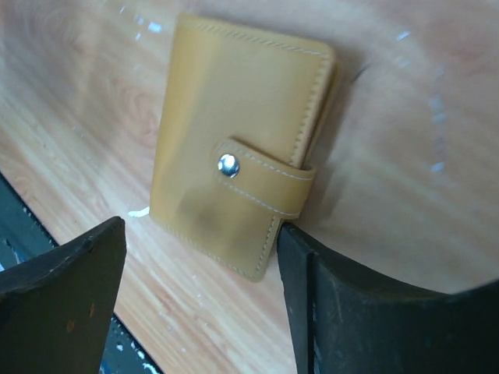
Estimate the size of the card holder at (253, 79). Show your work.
Physical span: about 10.2 cm
Opposite edges: (213, 257), (261, 30)
Span in the image = sqrt((261 - 213)^2 + (257 - 30)^2) = 232 px
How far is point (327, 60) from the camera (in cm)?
11.2
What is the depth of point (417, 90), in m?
0.112
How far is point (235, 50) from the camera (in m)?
0.130
